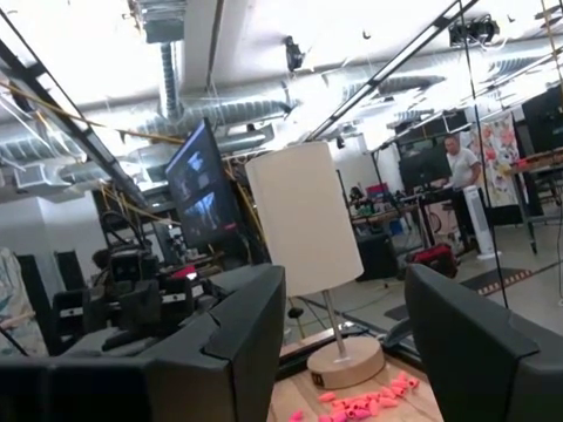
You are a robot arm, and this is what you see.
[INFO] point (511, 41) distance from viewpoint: 4.83 metres
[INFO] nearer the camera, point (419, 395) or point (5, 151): Point (419, 395)
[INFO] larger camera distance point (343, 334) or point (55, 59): Point (55, 59)
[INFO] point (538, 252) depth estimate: 3.62 metres
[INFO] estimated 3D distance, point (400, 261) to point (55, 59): 3.99 metres
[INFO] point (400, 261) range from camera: 4.37 metres
